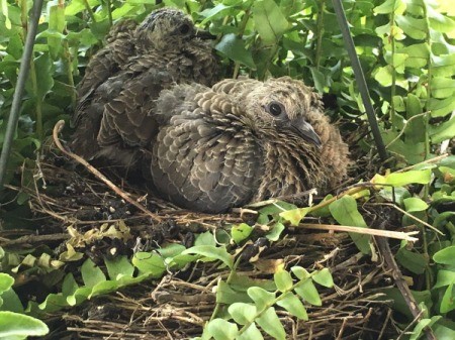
1. How long is the vine stem at x=99, y=174 in actual size in centimetres? Answer in JSON.
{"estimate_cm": 9.1}
2. Is the brown speckled bird at x=244, y=143 small enough across to fit a 3.8 centimeters opening? Answer in JSON.
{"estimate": false}
3. For this photo, is the thin stick at x=363, y=231 or the brown speckled bird at x=244, y=143 closer to the camera? Answer in JSON.
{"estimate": "thin stick"}
4. How wide is the vine stem at x=99, y=174, for grasping purposes in centimetres? Answer in JSON.
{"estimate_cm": 0.3}
